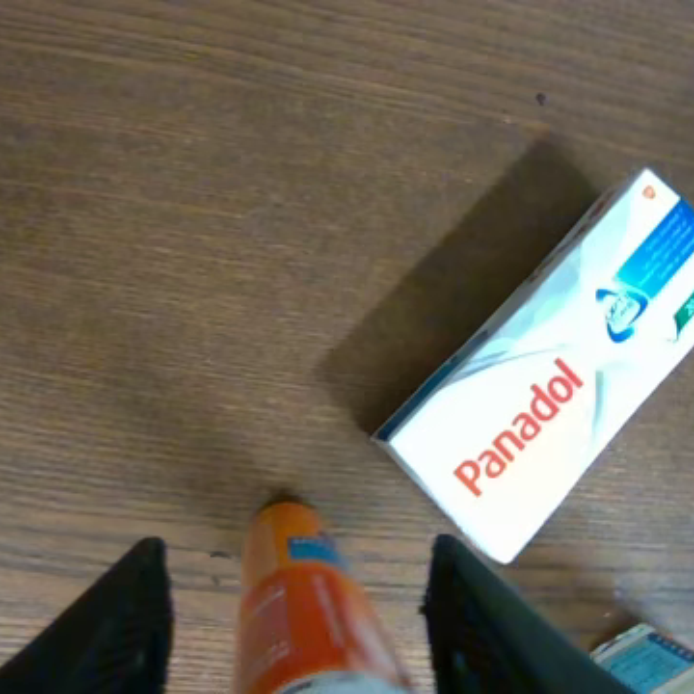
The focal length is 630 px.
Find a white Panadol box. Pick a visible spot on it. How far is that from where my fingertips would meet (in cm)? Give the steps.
Where the fingertips would meet: at (298, 569), depth ~ 9.5 cm
White Panadol box: at (498, 434), depth ~ 18.0 cm
Ahead = object depth - fingertip depth = 18.0 - 9.5 = 8.5 cm
Right of the fingertips ~ 5.7 cm
Down from the fingertips ~ -0.9 cm
Straight-line distance = sqrt(ahead**2 + right**2 + down**2) = sqrt(8.5**2 + 5.7**2 + (-0.9)**2) = 10.3 cm
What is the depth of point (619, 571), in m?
0.212
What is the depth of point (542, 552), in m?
0.209
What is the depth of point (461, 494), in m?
0.179
